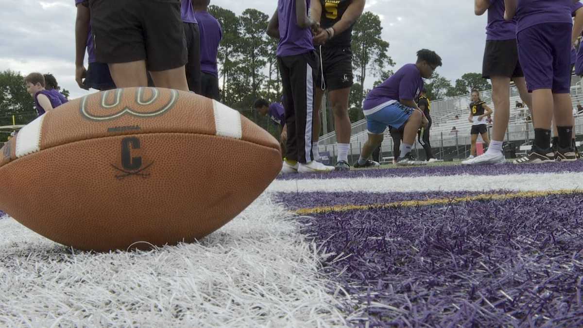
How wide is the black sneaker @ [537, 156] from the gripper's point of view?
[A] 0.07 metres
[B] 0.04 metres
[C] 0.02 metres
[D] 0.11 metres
[D] 0.11 metres
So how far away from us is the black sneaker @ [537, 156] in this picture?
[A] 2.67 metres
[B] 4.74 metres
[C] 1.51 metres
[B] 4.74 metres
